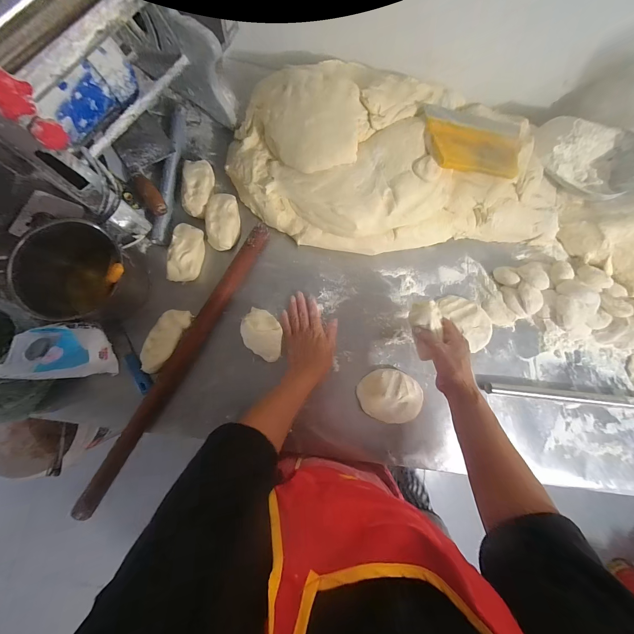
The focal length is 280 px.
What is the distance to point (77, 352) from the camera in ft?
1.340

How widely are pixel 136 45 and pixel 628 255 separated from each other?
102.1cm

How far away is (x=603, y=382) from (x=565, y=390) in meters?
0.085

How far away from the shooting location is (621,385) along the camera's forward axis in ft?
1.827

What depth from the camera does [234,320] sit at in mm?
516

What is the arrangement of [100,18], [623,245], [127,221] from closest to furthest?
[100,18]
[127,221]
[623,245]

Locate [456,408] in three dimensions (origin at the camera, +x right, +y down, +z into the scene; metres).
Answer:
(0.200, 0.131, 0.396)

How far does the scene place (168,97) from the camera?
22.32 inches

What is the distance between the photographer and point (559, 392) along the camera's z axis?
55.0cm

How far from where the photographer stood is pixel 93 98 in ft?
1.365

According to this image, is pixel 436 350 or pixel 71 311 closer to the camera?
pixel 436 350

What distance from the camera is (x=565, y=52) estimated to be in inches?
20.67

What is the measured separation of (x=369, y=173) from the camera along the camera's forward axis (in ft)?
1.580

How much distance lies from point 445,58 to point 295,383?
0.790m

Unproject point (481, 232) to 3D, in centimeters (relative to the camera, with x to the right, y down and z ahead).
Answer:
(33.1, -17.1, 55.7)

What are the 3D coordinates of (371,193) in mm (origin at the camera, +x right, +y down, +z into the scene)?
(94, -215, 481)

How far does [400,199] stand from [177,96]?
513 millimetres

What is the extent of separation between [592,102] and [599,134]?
0.228ft

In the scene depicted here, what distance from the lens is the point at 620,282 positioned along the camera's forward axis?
575 mm

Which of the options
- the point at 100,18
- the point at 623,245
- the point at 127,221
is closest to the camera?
the point at 100,18

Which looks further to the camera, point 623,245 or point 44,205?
point 623,245

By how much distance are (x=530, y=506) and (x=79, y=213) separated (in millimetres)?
778

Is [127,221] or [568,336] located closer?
[127,221]
